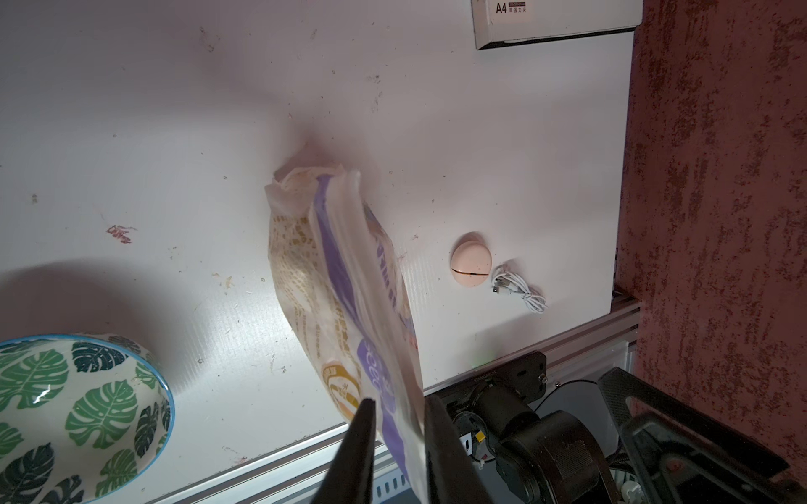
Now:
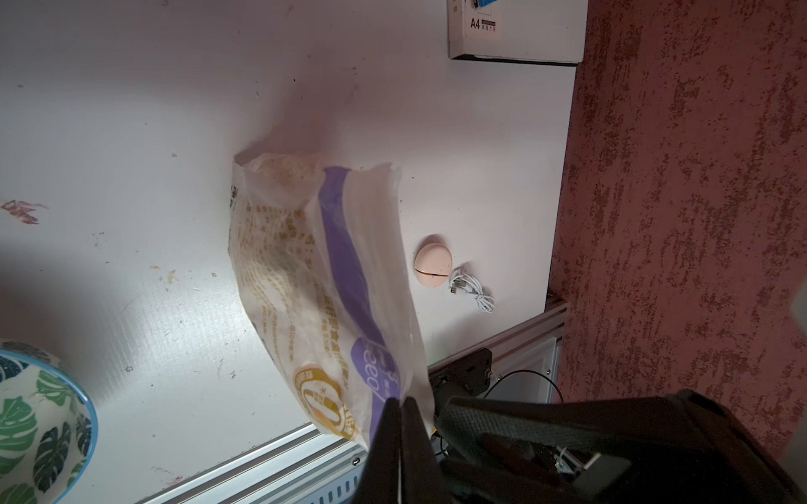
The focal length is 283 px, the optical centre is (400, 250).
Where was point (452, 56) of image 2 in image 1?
[478, 46]
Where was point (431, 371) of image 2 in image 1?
[477, 373]
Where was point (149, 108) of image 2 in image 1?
[204, 139]
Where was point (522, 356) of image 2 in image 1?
[584, 361]
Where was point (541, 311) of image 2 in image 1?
[607, 312]
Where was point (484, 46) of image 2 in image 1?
[514, 30]
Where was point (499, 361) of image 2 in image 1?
[557, 366]
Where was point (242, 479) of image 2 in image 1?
[297, 465]
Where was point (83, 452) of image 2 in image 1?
[166, 428]
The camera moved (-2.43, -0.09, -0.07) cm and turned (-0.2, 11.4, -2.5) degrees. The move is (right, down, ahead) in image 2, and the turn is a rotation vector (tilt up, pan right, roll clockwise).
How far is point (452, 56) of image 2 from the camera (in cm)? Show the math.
Match in image 1: (478, 46)
Lens distortion: small, but non-square pixels can throw off triangulation
Depth ≈ 29.1 cm
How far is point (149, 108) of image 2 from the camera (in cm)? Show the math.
Match in image 1: (204, 139)
Lens distortion: small, but non-square pixels can throw off triangulation
Depth ≈ 18.9 cm
